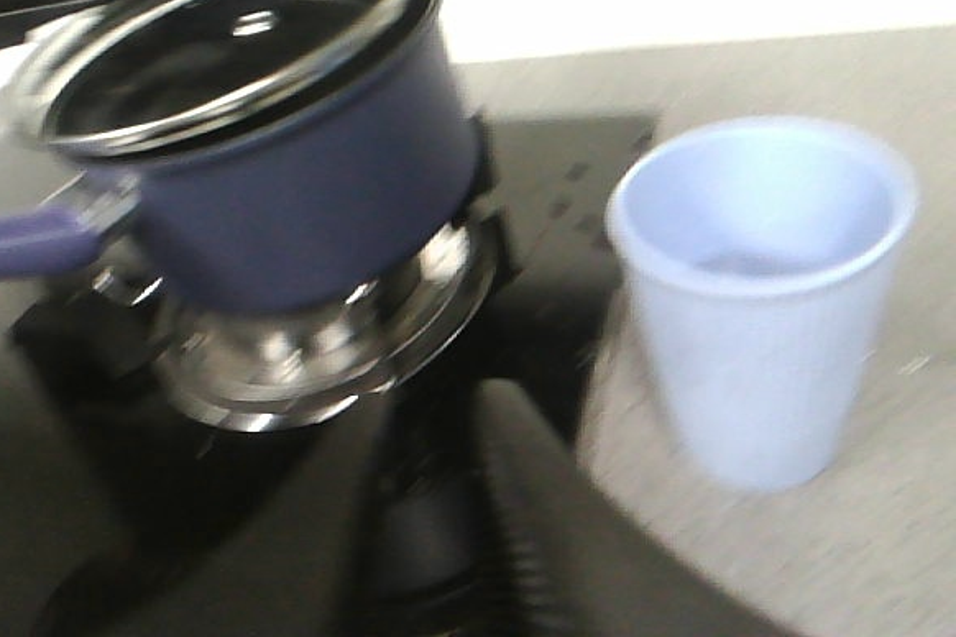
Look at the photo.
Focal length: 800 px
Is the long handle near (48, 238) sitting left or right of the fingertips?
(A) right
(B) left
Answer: (B)
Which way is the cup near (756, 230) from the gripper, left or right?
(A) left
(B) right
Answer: (B)
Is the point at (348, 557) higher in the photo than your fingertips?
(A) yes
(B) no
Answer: (B)
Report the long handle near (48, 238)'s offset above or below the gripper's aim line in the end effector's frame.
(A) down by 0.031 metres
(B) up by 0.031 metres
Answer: (A)
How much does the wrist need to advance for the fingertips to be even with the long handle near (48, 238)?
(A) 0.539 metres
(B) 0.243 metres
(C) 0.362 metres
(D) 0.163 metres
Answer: (D)
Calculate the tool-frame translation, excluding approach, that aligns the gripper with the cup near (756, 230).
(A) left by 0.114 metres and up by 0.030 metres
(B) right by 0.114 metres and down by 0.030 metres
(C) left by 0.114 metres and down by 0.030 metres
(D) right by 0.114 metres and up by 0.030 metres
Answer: (B)
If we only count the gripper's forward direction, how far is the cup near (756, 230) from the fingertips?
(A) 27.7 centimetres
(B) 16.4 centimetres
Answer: (B)
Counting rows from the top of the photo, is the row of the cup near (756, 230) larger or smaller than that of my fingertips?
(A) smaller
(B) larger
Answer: (A)
